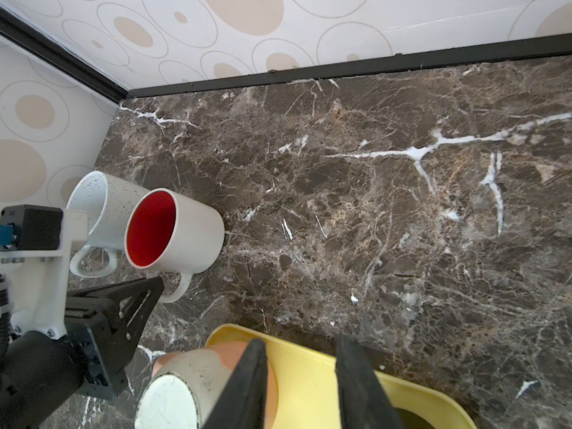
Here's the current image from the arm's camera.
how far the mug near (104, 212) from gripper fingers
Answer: About 34.9cm.
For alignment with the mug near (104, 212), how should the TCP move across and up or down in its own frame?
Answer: 23.7cm to the left; 9.5cm down.
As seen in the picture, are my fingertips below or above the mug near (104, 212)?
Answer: Below.
